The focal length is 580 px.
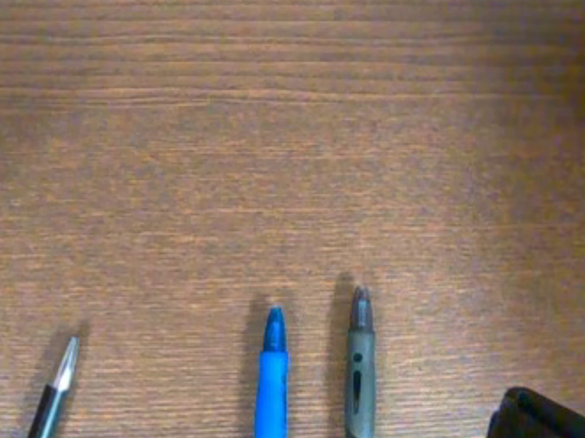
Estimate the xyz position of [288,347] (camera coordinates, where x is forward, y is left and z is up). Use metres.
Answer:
(0.228, 0.002, -0.050)

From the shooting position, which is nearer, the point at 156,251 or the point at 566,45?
the point at 156,251

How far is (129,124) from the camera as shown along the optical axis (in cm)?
23.2

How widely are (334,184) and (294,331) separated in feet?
0.201

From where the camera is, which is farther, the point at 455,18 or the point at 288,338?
the point at 455,18

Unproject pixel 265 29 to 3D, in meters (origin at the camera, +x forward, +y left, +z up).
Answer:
(0.242, 0.012, 0.080)

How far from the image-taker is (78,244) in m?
0.224

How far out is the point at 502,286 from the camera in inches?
9.41

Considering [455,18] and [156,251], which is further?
[455,18]

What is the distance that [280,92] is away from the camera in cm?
24.0

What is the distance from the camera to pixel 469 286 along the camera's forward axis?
238mm

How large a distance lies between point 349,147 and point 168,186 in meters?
0.075

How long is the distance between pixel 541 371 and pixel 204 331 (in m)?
0.133

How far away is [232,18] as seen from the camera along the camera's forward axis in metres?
0.242

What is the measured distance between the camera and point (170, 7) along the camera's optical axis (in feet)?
0.786

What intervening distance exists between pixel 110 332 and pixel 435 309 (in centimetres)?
12.9

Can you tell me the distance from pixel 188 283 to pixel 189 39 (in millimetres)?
102

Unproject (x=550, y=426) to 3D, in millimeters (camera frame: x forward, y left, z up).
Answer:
(84, -36, -29)

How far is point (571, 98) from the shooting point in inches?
9.90

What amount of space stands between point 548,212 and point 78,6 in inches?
8.39

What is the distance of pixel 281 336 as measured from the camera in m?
0.220
